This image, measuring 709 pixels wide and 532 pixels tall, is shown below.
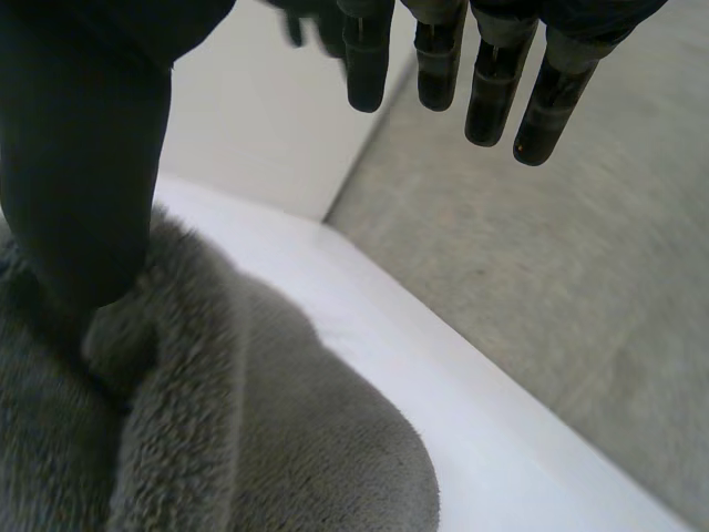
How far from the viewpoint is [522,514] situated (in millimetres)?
348

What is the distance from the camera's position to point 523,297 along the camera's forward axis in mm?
603

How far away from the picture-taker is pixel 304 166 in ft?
2.761

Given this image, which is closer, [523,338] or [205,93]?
[523,338]

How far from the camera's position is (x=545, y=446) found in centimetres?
47.7

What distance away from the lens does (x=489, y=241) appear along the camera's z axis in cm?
63.4

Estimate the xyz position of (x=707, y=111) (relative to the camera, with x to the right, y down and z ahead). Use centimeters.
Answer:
(41.4, -17.5, 50.2)

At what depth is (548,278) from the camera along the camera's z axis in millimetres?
586

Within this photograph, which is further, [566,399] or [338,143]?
[338,143]

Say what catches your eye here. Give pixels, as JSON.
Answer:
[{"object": "towel", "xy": [267, 433]}]

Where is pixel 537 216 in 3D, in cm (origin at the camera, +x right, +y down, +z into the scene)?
(25.7, -6.3, 59.9)

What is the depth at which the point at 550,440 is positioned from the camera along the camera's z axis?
494mm

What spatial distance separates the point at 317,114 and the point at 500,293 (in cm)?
47.2

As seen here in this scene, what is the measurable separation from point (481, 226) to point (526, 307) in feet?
0.434

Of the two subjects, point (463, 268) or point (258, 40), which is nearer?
point (463, 268)

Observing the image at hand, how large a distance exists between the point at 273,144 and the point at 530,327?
54.8 centimetres

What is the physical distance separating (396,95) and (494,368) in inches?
18.76

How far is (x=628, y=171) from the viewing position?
54.1 centimetres
